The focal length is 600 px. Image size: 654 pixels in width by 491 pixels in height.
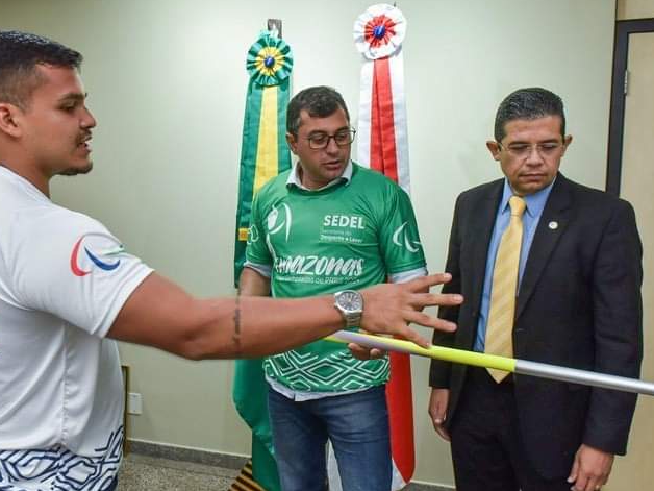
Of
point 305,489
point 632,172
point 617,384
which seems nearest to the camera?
point 617,384

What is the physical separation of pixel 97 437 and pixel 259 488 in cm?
172

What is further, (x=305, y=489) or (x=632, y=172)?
(x=632, y=172)

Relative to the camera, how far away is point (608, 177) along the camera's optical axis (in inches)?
93.0

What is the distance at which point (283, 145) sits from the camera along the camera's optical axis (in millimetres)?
2459

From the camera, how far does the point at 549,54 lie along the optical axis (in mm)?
2372

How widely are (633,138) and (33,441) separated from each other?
2.27m

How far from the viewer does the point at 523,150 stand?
1438mm

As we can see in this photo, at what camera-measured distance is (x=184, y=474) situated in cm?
280

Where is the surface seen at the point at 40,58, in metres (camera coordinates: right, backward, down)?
(-0.47, -0.96, -0.30)

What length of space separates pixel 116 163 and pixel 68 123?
2.03 m

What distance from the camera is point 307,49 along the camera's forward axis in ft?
8.52

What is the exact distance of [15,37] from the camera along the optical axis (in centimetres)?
97

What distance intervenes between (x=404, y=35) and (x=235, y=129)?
2.84 ft

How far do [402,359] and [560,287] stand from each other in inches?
36.5

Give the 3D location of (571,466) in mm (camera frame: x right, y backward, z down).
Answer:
(560, -1398, 508)

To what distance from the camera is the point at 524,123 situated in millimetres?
1420

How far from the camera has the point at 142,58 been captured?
2812 mm

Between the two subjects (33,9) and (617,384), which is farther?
(33,9)

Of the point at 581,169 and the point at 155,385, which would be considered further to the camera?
the point at 155,385

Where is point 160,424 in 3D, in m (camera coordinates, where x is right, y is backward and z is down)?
(-0.84, -2.97, 0.91)

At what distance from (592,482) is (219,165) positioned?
199cm

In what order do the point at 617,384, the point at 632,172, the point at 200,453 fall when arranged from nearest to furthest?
the point at 617,384, the point at 632,172, the point at 200,453
